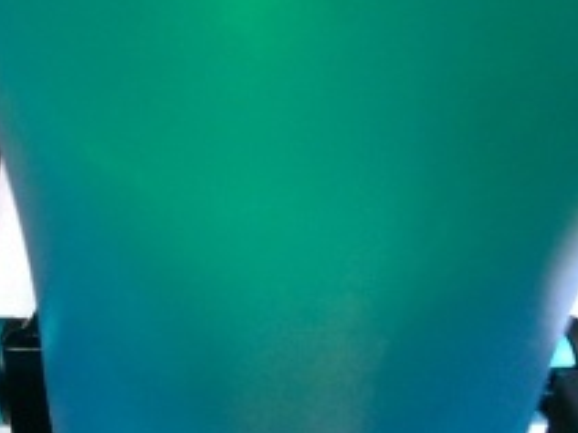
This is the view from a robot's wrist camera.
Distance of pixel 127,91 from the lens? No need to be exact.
0.04m.

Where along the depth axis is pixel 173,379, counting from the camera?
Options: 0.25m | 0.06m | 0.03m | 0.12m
0.06m

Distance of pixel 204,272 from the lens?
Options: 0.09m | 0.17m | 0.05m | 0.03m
0.05m

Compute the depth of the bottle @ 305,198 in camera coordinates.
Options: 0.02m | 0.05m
0.05m

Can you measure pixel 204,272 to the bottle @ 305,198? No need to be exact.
0.01m.

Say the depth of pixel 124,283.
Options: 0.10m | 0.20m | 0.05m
0.05m

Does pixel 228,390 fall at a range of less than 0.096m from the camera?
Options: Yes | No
Yes

